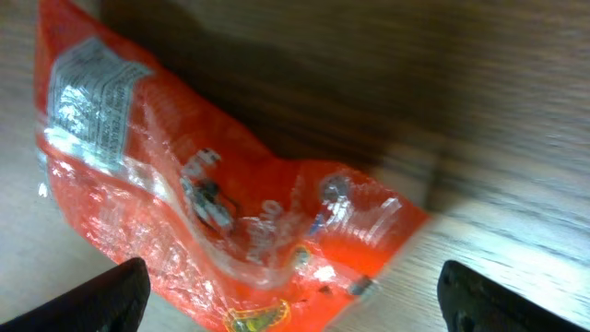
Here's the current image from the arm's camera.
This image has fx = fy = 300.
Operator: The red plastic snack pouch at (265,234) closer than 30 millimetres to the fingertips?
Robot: Yes.
